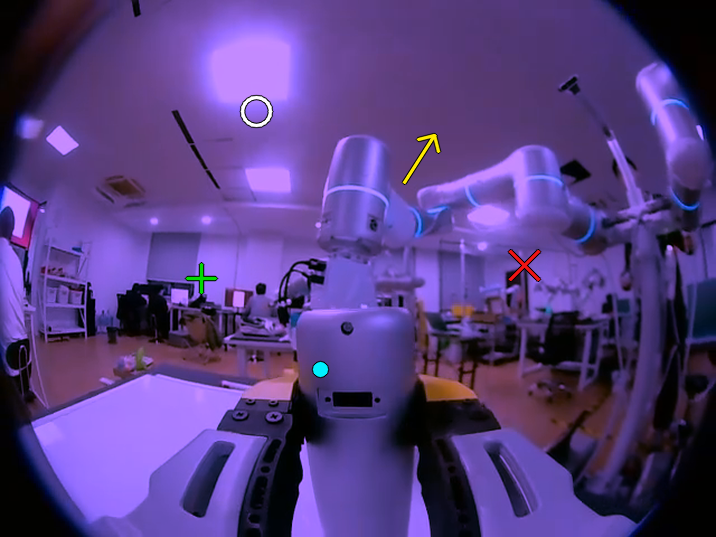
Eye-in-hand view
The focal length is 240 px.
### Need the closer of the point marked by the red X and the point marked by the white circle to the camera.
The point marked by the white circle.

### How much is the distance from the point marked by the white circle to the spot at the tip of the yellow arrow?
1.74 meters.

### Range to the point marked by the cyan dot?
0.08 meters.

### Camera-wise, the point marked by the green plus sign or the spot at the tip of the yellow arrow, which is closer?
The spot at the tip of the yellow arrow.

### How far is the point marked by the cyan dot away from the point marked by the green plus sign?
5.31 meters.

